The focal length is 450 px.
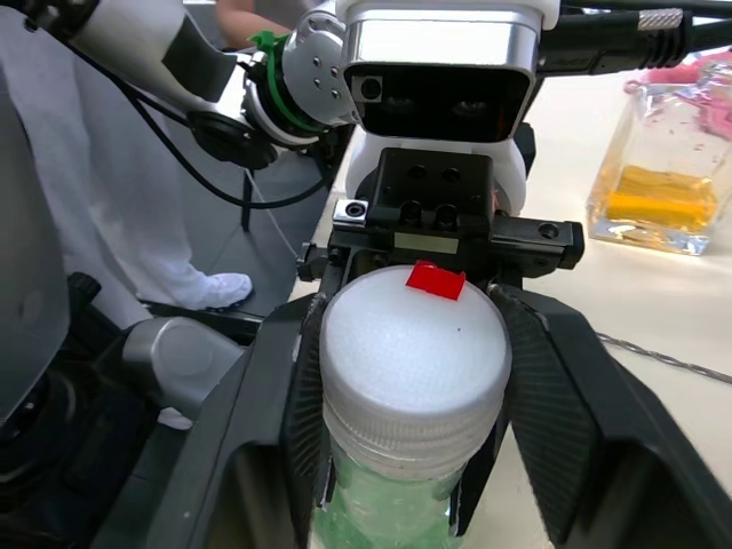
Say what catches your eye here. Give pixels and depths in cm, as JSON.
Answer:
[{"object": "white cap", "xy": [413, 344], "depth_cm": 8.4}]

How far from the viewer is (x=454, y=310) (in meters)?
0.09

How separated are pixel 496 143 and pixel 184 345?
15.11 inches

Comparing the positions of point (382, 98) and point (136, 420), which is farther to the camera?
point (136, 420)

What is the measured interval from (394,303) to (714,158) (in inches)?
12.98

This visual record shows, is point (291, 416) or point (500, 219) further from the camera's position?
point (500, 219)

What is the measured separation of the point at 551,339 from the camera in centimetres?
7.2

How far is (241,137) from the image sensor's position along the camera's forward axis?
292mm

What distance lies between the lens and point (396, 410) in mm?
75

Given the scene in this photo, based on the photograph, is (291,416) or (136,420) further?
(136,420)

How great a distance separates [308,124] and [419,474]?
8.90 inches

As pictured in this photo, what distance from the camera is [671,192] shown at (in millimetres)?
329

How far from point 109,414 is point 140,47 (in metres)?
0.28

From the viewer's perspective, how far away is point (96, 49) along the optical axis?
25.7cm

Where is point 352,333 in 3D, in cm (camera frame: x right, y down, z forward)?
(-0.2, 1.2, 8.7)

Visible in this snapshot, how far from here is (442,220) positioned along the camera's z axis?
4.88 inches

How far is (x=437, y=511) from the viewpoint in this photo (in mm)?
115

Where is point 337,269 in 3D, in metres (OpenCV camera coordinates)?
(-0.007, 0.000, 0.133)
